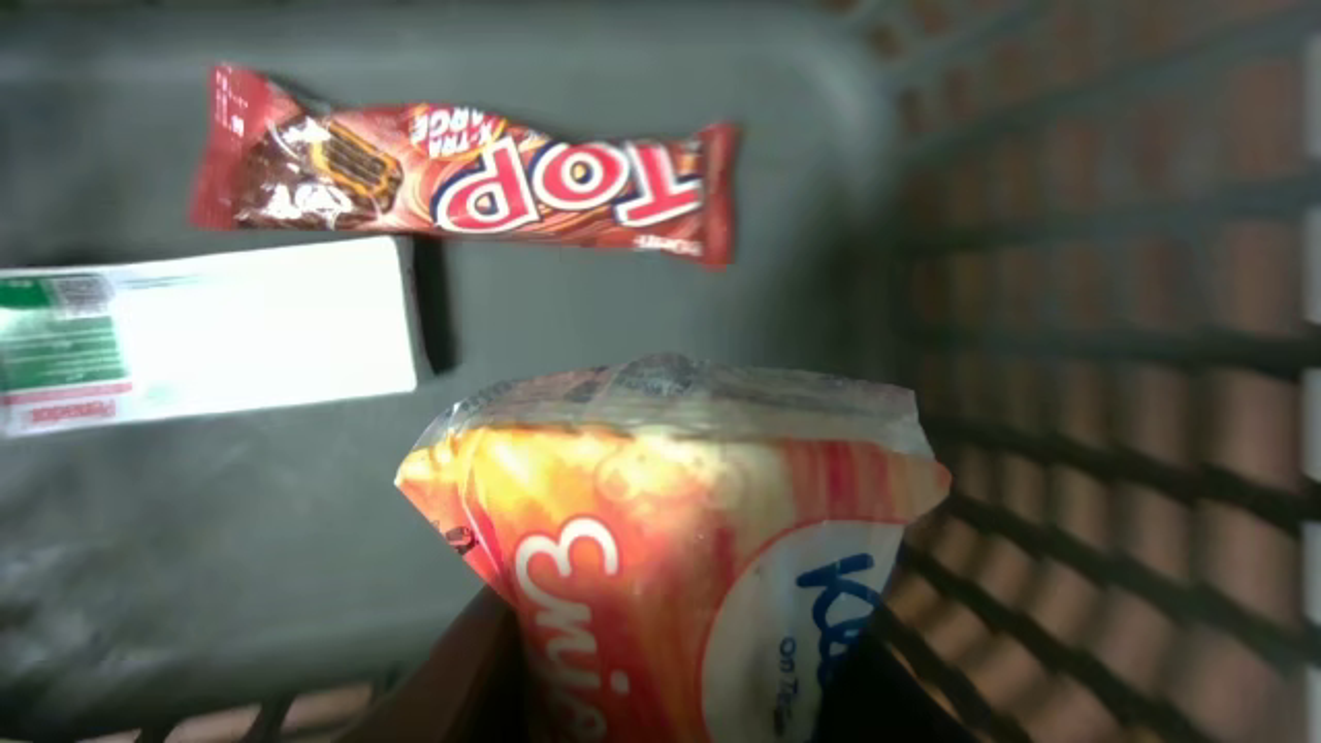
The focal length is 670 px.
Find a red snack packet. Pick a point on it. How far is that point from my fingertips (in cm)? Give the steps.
Where the fingertips would meet: pixel (659, 610), depth ≈ 9.5 cm
Red snack packet: pixel (438, 168), depth ≈ 22.3 cm
Forward = object depth - fingertip depth = 22.3 - 9.5 = 12.8 cm
Right of the fingertips ≈ -7.5 cm
Down from the fingertips ≈ -10.2 cm
Straight-line distance = √(forward² + right² + down²) = √(12.8² + (-7.5)² + (-10.2)²) = 18.0 cm
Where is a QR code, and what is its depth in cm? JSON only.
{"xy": [85, 292], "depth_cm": 19.8}
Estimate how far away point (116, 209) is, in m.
0.219
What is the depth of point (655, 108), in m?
0.254
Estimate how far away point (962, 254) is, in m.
0.237
